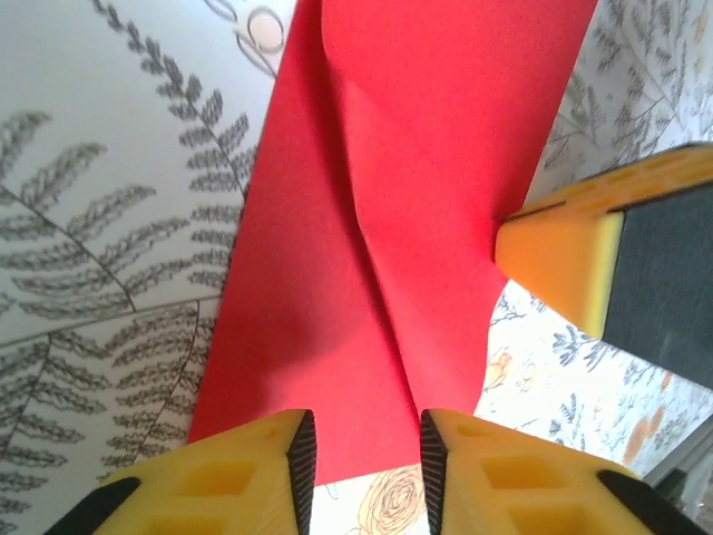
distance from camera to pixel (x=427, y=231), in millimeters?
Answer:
119
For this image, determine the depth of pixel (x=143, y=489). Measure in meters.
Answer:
0.061
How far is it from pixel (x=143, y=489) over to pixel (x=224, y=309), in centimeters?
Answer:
3.7
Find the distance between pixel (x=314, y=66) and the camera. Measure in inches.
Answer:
3.5
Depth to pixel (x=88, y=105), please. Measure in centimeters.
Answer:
6.7
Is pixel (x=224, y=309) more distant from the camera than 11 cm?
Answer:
No
